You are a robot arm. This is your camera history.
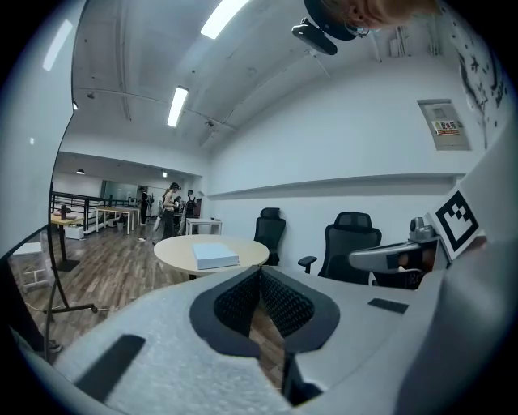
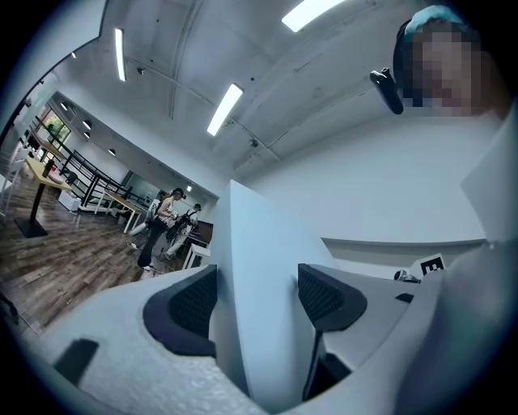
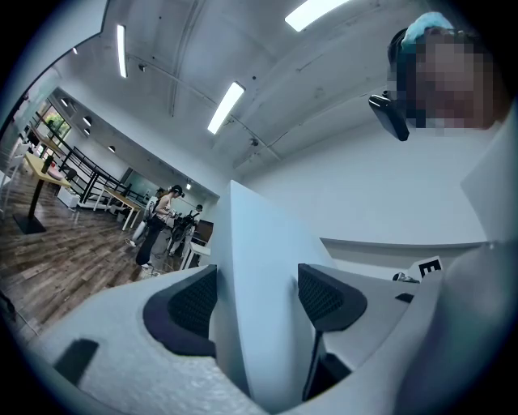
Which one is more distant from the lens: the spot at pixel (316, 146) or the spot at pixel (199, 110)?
the spot at pixel (199, 110)
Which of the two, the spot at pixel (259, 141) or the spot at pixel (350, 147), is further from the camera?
the spot at pixel (259, 141)
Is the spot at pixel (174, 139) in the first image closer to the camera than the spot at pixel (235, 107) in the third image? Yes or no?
no
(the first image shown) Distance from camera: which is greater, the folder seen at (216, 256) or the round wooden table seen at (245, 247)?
the round wooden table
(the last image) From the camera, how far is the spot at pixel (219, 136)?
~2.71 metres
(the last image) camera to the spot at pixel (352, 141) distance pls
~1.30 metres
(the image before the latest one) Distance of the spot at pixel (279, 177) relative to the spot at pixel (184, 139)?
~2.86 metres
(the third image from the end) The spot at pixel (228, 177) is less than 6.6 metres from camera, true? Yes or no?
yes
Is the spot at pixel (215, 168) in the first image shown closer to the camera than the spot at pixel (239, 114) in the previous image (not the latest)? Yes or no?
no
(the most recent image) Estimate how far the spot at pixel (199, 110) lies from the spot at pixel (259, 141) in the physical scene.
~1.76 metres
